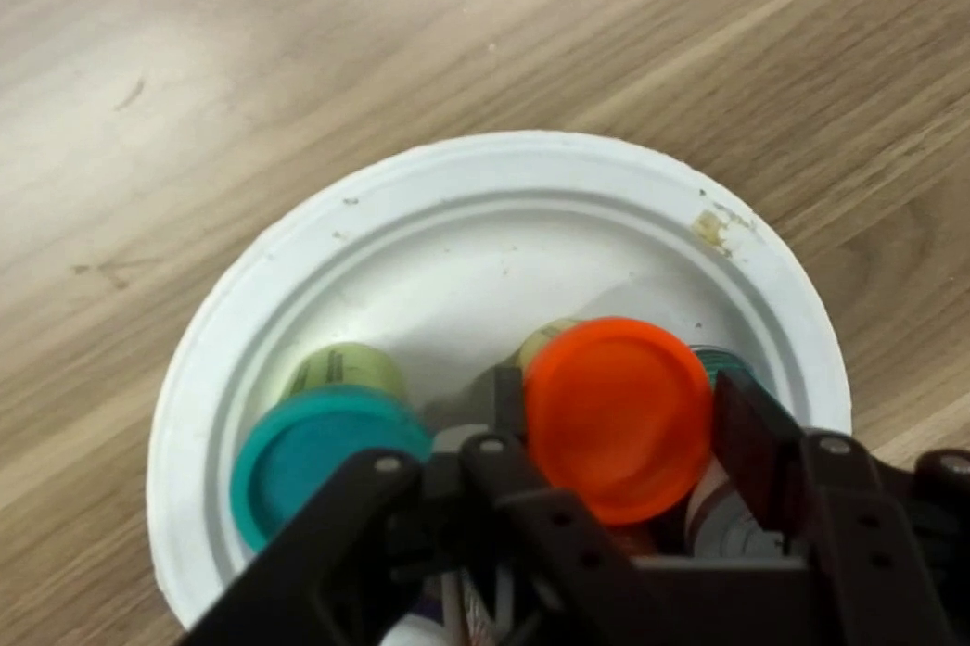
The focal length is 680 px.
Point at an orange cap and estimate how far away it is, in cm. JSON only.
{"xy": [620, 418], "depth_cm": 16.9}
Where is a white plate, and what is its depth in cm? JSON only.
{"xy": [495, 256], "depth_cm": 20.6}
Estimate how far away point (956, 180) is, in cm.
22.3
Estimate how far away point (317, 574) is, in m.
0.09
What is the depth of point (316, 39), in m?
0.19
